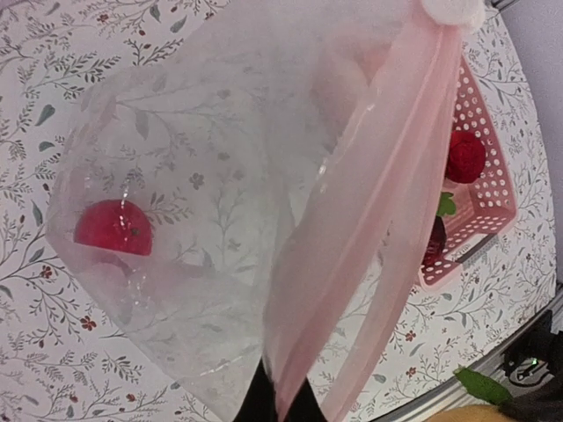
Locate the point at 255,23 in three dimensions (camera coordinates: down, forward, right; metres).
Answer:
(-0.231, 0.329, -0.029)

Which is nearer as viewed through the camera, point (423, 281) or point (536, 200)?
point (423, 281)

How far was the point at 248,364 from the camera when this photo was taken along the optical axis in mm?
309

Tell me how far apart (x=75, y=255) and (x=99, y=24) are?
286 millimetres

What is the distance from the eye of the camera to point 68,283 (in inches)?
10.69

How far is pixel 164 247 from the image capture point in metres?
0.300

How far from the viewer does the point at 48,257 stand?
267 mm

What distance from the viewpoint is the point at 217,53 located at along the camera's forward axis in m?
0.319

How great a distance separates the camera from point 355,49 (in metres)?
0.319

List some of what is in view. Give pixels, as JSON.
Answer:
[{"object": "zipper", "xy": [369, 212]}]

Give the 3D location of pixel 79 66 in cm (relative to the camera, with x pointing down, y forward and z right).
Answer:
(-17.0, 28.0, -24.1)

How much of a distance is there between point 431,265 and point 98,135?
409mm

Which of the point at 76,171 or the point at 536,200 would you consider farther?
the point at 536,200

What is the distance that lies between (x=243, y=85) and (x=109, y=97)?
6.17 inches

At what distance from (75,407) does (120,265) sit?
21.2cm

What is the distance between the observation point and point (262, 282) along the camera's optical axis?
1.033 ft

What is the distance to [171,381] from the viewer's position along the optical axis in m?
0.293
